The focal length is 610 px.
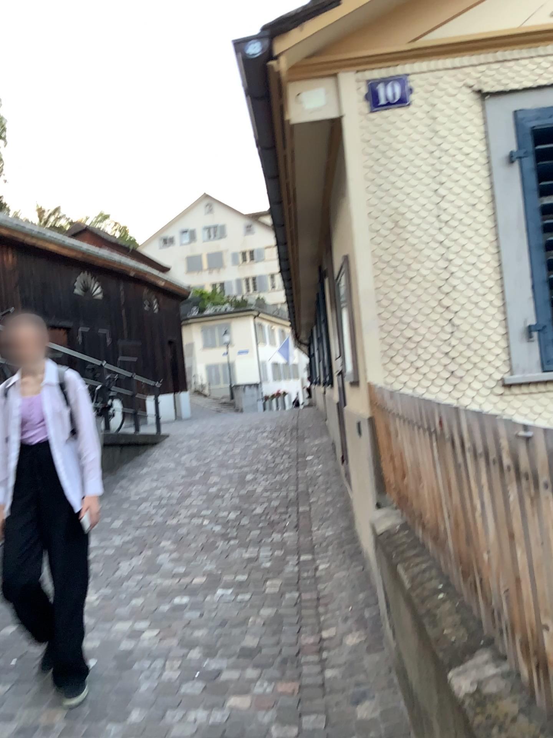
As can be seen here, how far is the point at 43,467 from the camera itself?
8.95 ft

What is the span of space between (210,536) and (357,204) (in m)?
3.08

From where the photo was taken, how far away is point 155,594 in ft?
12.8

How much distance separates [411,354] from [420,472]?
116 cm

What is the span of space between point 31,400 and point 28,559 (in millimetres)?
711

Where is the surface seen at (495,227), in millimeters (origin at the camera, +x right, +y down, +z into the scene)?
(1073, -648, 2984)

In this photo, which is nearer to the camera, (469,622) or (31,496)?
(469,622)

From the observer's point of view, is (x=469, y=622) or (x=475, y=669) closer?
(x=475, y=669)

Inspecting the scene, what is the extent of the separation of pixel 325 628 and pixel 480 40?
306 centimetres

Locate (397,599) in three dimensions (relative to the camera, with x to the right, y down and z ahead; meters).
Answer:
(0.40, 0.78, 2.01)

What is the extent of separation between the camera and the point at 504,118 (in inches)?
117

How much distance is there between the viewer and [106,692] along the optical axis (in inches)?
110

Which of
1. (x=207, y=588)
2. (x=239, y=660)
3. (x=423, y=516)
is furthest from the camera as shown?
(x=207, y=588)

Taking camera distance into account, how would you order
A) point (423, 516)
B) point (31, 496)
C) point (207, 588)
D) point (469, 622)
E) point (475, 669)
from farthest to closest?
point (207, 588) → point (31, 496) → point (423, 516) → point (469, 622) → point (475, 669)

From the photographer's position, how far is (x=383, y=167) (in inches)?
121

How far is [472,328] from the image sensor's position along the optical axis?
2992 mm

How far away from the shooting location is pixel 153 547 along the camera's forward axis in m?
4.84

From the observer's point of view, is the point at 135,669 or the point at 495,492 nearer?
the point at 495,492

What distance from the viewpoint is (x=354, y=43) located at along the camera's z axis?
308 centimetres

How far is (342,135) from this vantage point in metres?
3.16

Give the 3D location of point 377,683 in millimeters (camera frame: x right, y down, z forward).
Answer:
(436, 1374, 2613)

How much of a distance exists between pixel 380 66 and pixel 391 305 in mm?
1202

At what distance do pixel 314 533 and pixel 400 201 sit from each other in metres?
2.78
